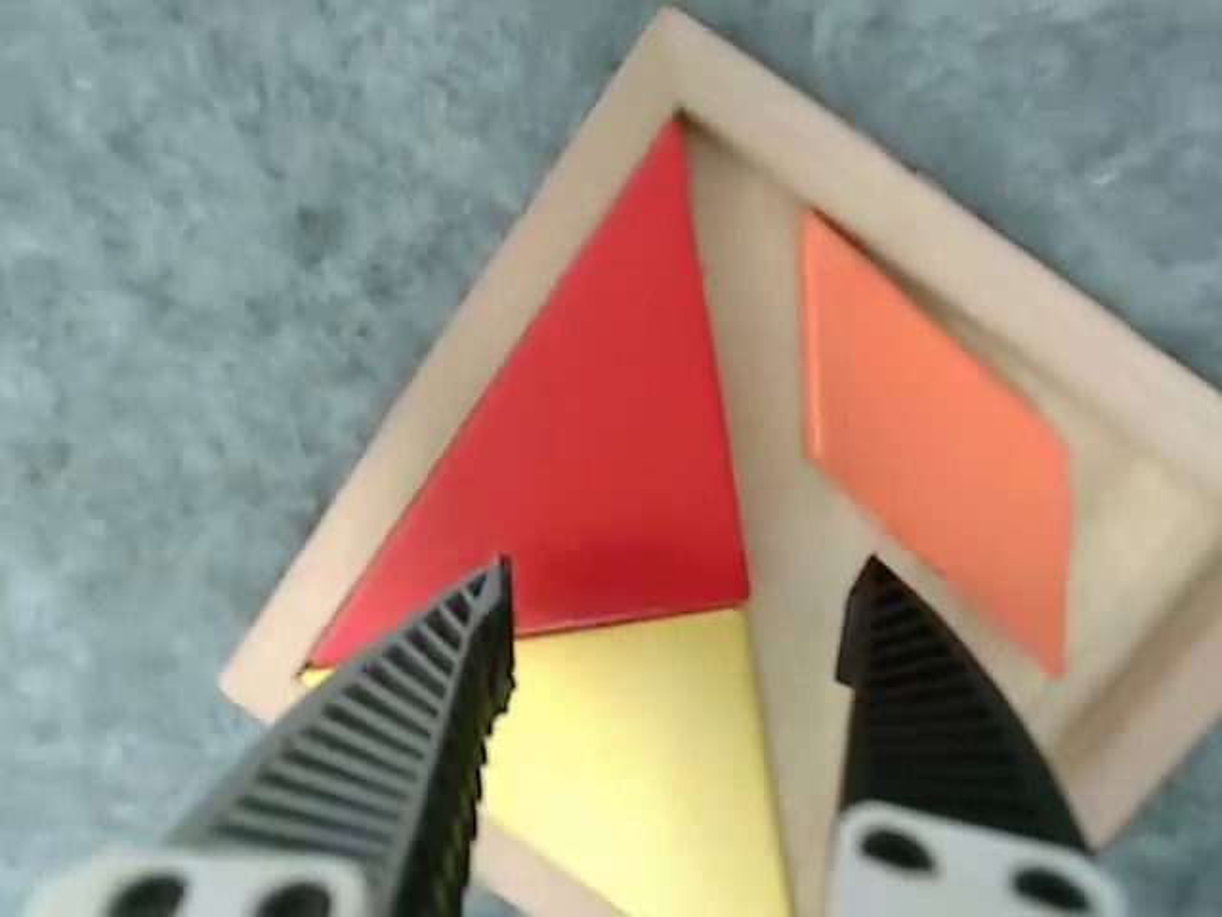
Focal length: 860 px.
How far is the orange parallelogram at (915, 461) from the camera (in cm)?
11.7
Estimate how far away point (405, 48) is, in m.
0.128
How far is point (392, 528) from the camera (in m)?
0.129
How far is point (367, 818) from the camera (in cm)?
7.9
